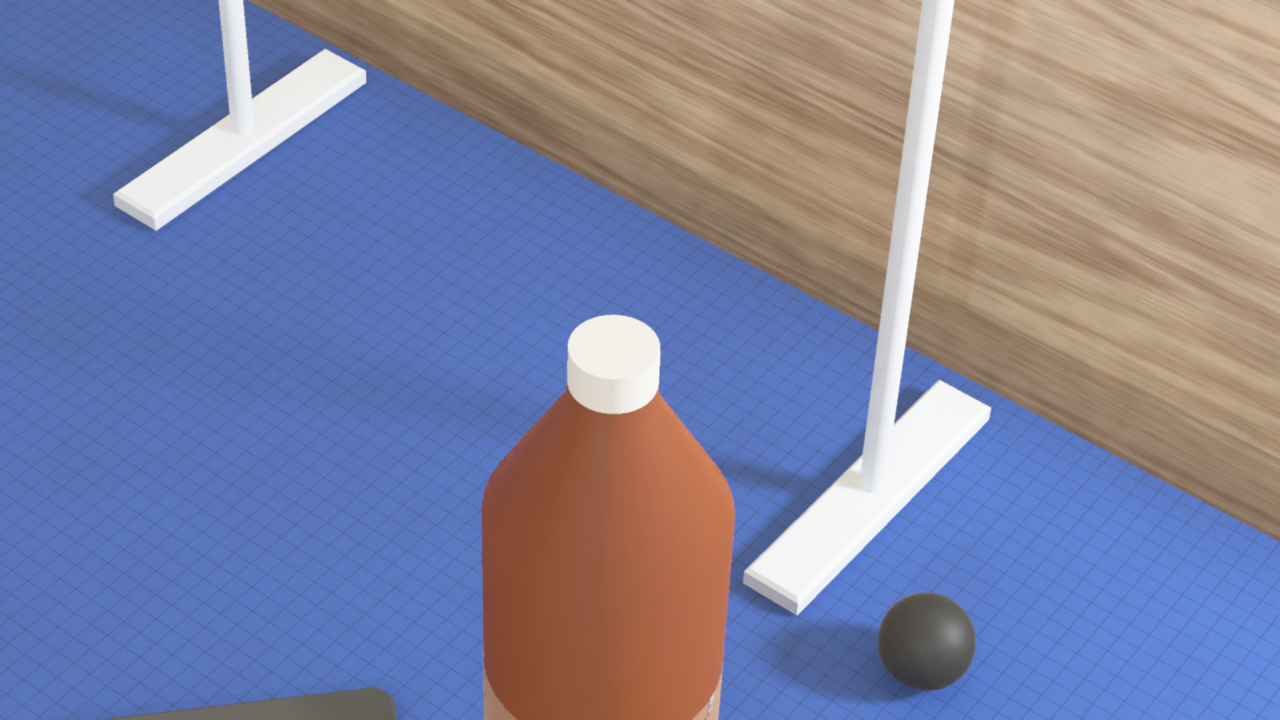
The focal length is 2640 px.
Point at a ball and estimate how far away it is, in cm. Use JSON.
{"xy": [926, 641], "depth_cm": 112.9}
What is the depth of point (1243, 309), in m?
1.284
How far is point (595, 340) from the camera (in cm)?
86.0
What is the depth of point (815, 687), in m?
1.157
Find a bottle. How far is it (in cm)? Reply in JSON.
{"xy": [606, 550], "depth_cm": 87.6}
